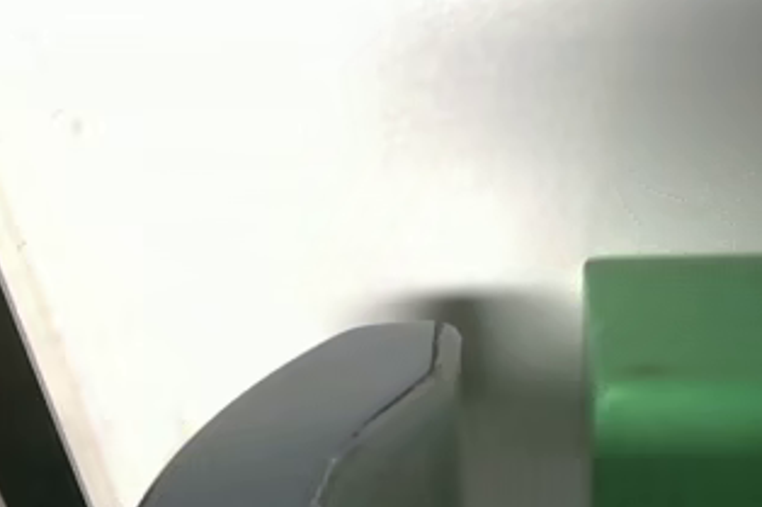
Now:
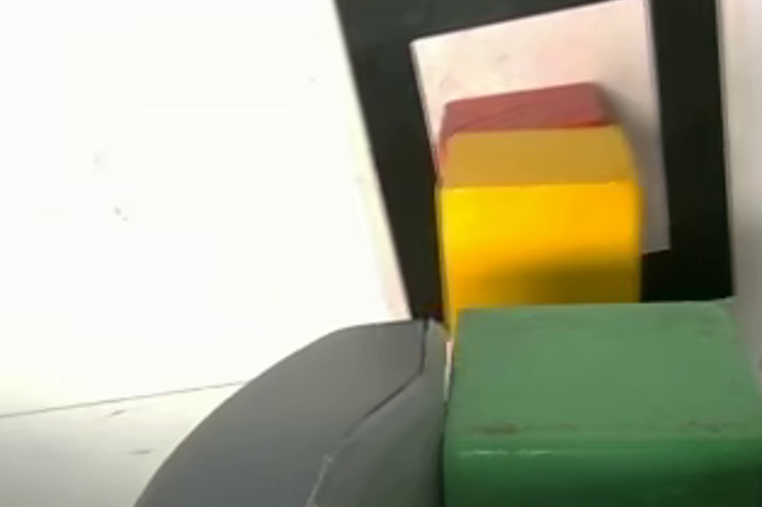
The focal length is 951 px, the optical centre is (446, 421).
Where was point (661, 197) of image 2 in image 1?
out of view
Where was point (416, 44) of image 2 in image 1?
out of view
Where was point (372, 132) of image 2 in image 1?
out of view
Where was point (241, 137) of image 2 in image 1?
out of view
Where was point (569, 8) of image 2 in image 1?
out of view
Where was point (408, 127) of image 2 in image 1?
out of view
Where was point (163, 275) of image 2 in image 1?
out of view
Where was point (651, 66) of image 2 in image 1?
out of view
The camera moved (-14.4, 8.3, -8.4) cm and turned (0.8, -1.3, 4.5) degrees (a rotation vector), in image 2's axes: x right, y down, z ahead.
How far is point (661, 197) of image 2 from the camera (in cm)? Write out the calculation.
In image 1: out of view, so can't triangulate
Depth by eye ≈ 26.8 cm
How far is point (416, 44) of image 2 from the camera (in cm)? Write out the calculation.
In image 1: out of view, so can't triangulate
Depth by eye ≈ 25.0 cm
